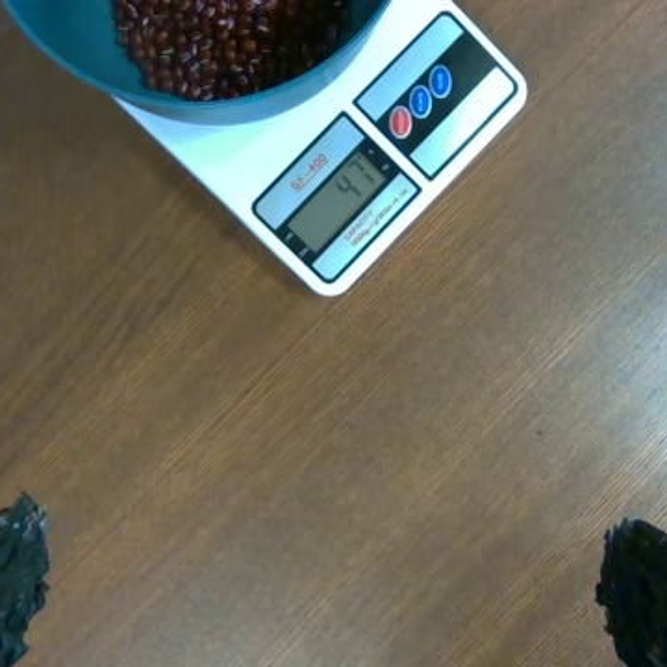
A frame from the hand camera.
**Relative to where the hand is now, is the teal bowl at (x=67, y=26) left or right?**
left

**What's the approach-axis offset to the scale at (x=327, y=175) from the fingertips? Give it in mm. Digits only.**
233

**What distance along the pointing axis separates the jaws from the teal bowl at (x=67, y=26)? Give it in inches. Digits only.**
8.4

